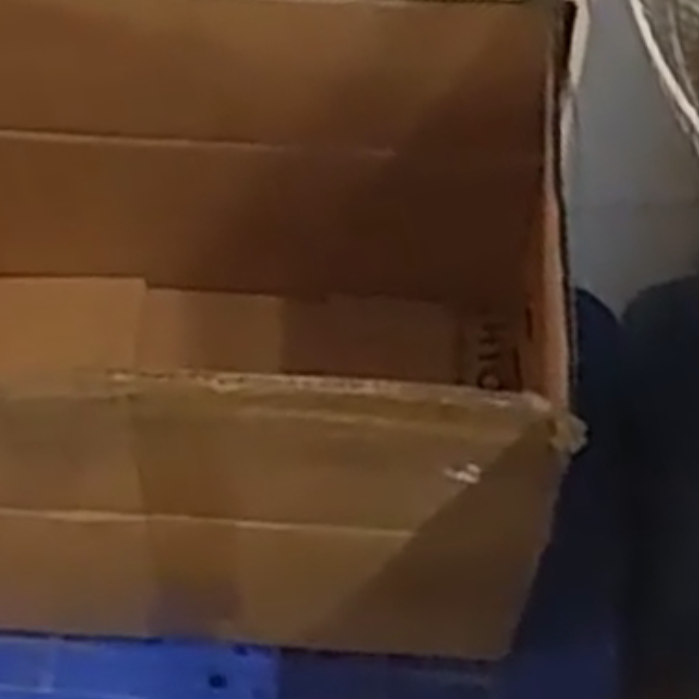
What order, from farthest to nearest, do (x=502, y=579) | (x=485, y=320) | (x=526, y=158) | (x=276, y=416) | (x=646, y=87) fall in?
(x=646, y=87) > (x=485, y=320) > (x=526, y=158) > (x=502, y=579) > (x=276, y=416)

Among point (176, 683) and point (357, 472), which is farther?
point (176, 683)

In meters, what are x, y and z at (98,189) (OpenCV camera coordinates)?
(-0.189, -0.120, 1.090)

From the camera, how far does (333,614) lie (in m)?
0.968

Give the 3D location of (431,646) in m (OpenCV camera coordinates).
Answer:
(0.057, 0.205, 0.991)

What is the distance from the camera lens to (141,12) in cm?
93.8

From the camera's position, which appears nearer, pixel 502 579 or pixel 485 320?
pixel 502 579

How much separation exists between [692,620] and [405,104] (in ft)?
1.575

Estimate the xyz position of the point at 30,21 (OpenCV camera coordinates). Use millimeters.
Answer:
(-210, -216, 955)

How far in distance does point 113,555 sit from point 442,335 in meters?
0.388

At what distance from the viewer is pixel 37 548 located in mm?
914

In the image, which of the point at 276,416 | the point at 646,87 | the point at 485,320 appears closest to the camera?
the point at 276,416

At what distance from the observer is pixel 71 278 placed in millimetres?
1179

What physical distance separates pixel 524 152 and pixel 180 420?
35.9cm

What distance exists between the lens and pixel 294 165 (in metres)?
1.050

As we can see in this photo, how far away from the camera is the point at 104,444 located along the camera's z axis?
80.6cm

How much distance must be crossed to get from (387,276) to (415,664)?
0.312 m

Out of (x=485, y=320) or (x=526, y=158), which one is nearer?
(x=526, y=158)

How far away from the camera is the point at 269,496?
840 mm

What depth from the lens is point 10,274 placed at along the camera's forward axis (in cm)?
118.4

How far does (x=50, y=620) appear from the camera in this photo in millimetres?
1005

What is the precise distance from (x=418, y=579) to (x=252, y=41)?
36.7 cm

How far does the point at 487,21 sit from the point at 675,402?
399mm
